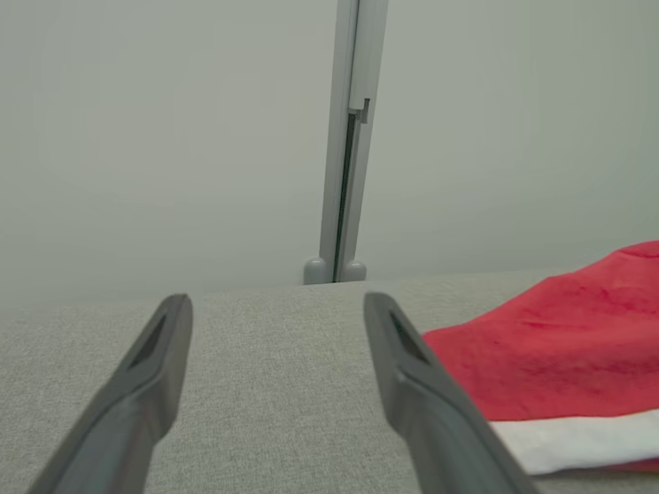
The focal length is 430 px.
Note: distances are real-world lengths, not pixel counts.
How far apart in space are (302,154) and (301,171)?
26 mm

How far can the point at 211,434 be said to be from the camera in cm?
23.9

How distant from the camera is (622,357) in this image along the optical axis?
253mm

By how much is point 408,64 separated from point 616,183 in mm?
477

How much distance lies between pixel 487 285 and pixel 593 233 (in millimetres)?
556

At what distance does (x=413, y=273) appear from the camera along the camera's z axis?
0.813m

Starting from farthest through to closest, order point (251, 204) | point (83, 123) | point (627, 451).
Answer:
1. point (251, 204)
2. point (83, 123)
3. point (627, 451)

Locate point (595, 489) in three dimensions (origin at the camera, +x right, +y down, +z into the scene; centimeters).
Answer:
(13.8, 12.6, 22.8)

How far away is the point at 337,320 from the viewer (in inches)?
14.39

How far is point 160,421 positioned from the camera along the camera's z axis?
79 millimetres

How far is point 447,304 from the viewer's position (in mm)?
405

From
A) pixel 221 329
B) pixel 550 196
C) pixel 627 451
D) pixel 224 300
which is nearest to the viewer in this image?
pixel 627 451

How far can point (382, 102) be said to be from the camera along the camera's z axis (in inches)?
26.25

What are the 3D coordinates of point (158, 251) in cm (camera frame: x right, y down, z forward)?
(-27.6, 0.7, 68.0)

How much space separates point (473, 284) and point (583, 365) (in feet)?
0.695

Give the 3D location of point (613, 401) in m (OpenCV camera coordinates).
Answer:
(0.153, 0.084, 0.243)

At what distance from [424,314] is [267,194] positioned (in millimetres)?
388

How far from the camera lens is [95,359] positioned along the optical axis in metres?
0.295

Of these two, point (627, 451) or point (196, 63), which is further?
point (196, 63)

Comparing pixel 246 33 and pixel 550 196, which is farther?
pixel 550 196

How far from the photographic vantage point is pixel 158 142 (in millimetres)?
612

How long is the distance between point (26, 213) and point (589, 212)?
37.79 inches

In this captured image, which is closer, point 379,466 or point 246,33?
point 379,466
